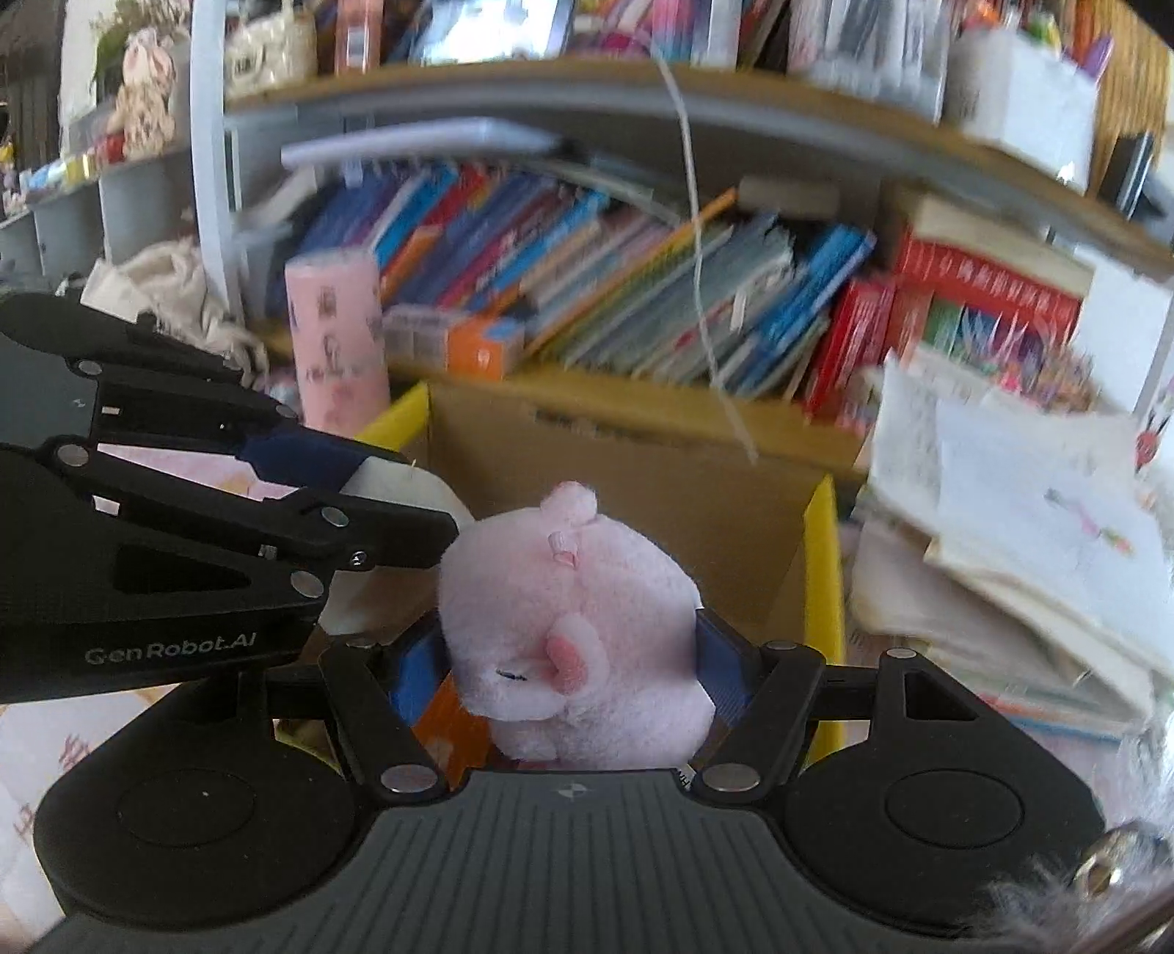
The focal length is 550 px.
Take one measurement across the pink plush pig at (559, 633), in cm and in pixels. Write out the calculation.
Real span ≈ 5.5 cm
Endpoints: (448, 648), (694, 615)
Span in pixels = √((694 - 448)² + (648 - 615)²) = 248 px
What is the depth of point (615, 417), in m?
0.47
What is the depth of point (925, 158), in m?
0.32
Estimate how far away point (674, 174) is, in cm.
48.7
